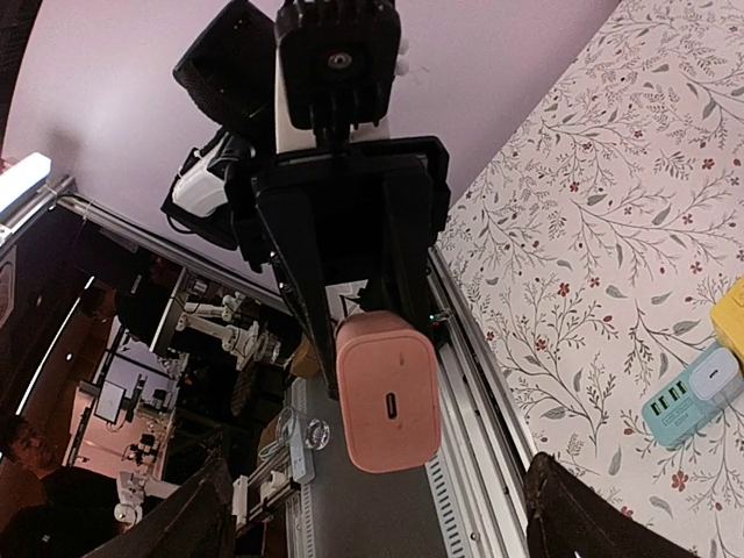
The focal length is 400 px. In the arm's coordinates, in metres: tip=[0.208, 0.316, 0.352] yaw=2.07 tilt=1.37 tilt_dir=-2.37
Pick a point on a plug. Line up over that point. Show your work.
Plug: pixel (387, 393)
Spot straight below the gripper: (684, 500)
Error right in the image ≈ 0.006 m, ignoring height (the point only appears left of the landing spot because of the viewpoint)
Error up in the image ≈ 0.023 m
Image right, in the arm's axes = (cos(yaw), sin(yaw)) = (cos(2.07), sin(2.07)) = (-0.479, 0.878)
Image up, in the arm's axes = (-sin(yaw), cos(yaw)) = (-0.878, -0.479)
Move = error right * image right + error up * image up = 0.006 * (-0.479, 0.878) + 0.023 * (-0.878, -0.479) = (-0.023, -0.006) m
Target = tip + move = (0.208, 0.316) + (-0.023, -0.006) = (0.185, 0.310) m
Distance to move = sqrt((-0.023)^2 + (-0.006)^2) = 0.024 m
Already lined up (within 0.02 m)? 0.024 >= 0.02, so no
